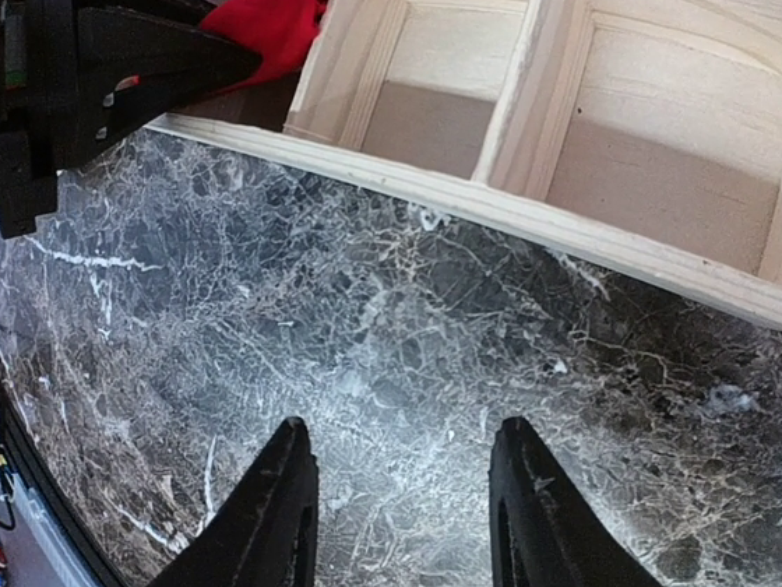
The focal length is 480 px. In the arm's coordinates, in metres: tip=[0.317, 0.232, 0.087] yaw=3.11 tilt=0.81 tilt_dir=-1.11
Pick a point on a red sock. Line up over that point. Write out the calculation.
Red sock: at (273, 16)
Where the gripper would land: (513, 387)
Error right in the picture ≈ -0.062 m
Error up in the picture ≈ 0.122 m
Picture right, in the arm's axes = (cos(yaw), sin(yaw)) = (cos(3.11), sin(3.11)) = (-1.000, 0.032)
Picture up, in the arm's axes = (-sin(yaw), cos(yaw)) = (-0.032, -1.000)
Move = error right × picture right + error up × picture up = -0.062 × (-1.000, 0.032) + 0.122 × (-0.032, -1.000) = (0.058, -0.124) m
New position = tip + move = (0.317, 0.232) + (0.058, -0.124) = (0.375, 0.108) m
Length of the move = √(0.058² + (-0.124)²) = 0.137 m
Already lined up (within 0.02 m)? 0.137 ≥ 0.02, so no
